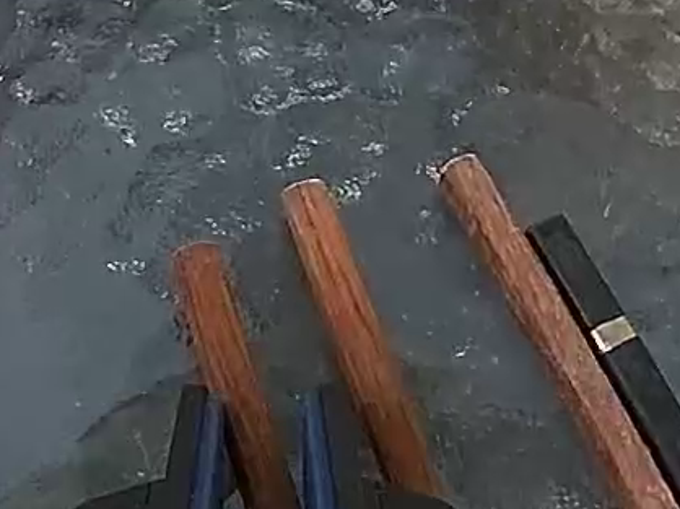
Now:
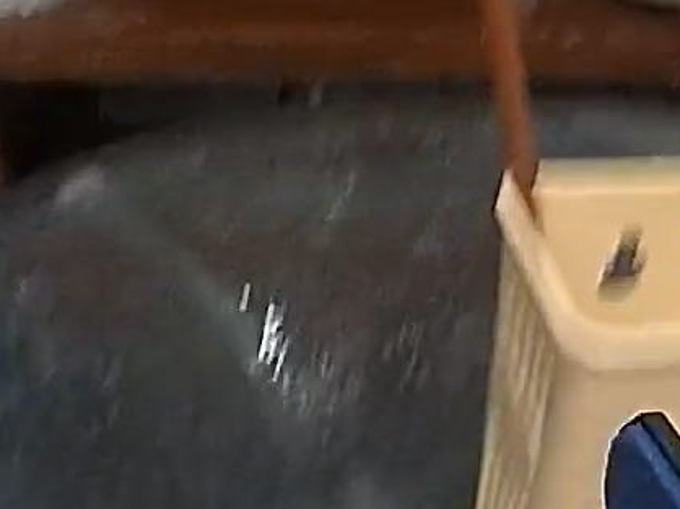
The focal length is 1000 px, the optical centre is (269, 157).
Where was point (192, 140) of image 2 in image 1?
out of view
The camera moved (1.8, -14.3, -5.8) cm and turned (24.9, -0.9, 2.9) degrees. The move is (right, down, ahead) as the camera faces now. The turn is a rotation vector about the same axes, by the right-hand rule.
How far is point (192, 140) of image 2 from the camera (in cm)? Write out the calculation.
Same point in image 1: out of view, so can't triangulate
Depth ≈ 60.8 cm
